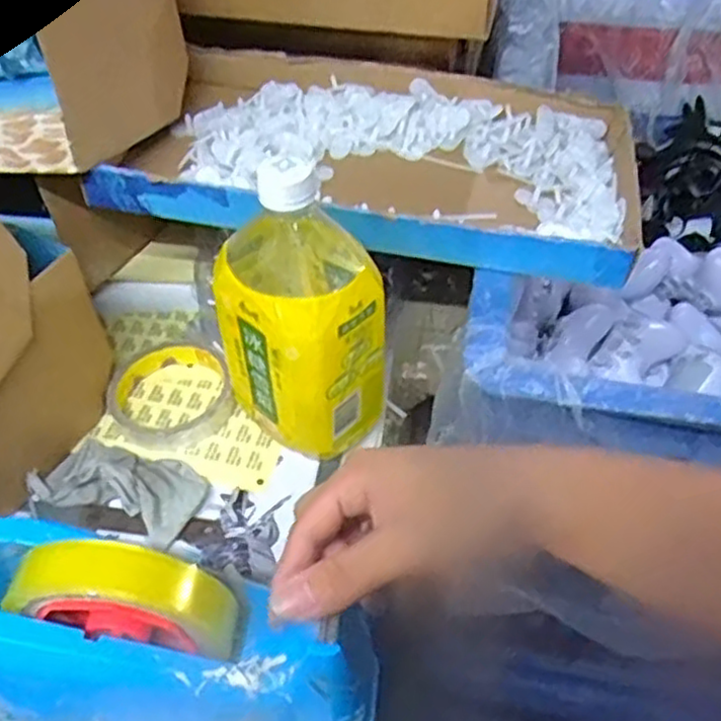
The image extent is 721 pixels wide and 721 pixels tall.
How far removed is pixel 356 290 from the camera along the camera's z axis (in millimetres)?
408

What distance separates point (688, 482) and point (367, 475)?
14.7 centimetres

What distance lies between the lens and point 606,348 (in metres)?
0.723

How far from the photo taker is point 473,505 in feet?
1.150

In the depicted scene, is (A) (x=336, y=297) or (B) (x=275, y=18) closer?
(A) (x=336, y=297)

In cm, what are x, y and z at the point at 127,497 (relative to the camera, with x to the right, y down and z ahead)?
(-14.8, 8.7, 46.3)

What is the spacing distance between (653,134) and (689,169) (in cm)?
8.1

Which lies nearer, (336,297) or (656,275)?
(336,297)

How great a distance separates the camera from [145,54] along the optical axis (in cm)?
51.7

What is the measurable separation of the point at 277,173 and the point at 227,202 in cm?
10.6

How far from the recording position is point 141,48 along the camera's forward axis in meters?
0.514

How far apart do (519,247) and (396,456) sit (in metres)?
0.177

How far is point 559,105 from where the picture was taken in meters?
0.586

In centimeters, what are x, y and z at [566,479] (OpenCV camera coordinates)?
(9.7, 5.6, 34.3)

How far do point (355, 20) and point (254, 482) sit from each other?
36.7 cm

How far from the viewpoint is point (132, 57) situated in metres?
0.508

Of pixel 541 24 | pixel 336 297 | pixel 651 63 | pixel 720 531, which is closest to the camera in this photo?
pixel 720 531

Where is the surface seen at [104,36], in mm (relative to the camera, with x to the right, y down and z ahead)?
(-170, -215, 485)

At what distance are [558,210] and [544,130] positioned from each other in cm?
9.7

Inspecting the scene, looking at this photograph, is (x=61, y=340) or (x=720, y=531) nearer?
(x=720, y=531)

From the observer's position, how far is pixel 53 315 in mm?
444

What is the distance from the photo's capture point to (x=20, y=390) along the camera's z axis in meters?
0.437

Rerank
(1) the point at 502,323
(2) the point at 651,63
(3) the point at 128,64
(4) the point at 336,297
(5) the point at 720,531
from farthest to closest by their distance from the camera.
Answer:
1. (2) the point at 651,63
2. (3) the point at 128,64
3. (1) the point at 502,323
4. (4) the point at 336,297
5. (5) the point at 720,531
